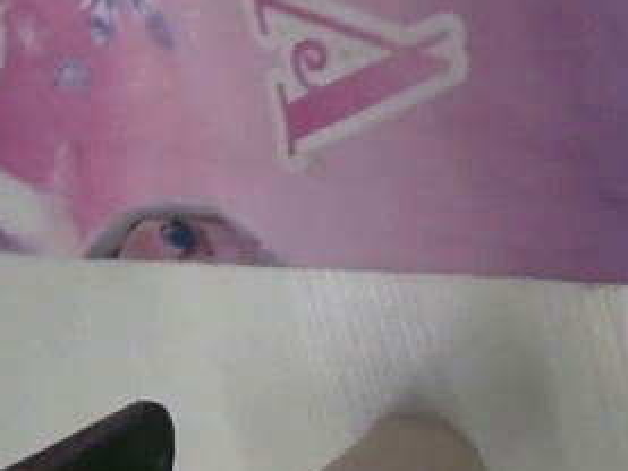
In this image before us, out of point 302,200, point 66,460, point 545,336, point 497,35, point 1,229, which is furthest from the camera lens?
point 1,229

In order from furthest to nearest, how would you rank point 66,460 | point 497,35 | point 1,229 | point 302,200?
point 1,229, point 302,200, point 497,35, point 66,460

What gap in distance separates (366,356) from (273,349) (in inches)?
1.64

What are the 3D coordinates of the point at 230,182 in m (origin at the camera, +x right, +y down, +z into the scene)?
(-0.031, -0.020, 0.353)

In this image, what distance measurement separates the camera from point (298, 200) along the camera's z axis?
342 mm

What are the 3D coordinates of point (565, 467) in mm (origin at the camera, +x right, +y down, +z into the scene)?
(97, 90, 329)

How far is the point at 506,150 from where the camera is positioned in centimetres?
29.8

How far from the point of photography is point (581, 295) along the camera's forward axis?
303mm

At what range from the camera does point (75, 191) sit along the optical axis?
1.267 ft

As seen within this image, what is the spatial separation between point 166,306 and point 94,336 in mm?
46

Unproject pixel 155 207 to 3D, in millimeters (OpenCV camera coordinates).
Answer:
(-62, -11, 371)

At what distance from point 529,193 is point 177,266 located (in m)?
0.152

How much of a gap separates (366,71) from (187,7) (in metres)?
0.071

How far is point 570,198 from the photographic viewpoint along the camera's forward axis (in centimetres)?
29.2

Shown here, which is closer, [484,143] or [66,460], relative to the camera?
[66,460]

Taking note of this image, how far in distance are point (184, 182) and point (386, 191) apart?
0.279 ft

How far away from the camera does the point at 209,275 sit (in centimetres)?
37.1

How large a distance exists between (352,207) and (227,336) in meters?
0.087

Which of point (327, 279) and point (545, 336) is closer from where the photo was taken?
point (545, 336)

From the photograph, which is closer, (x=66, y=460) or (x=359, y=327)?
(x=66, y=460)

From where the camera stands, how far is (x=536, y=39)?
11.14 inches

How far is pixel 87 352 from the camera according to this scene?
0.418 metres

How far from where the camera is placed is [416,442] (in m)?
0.335
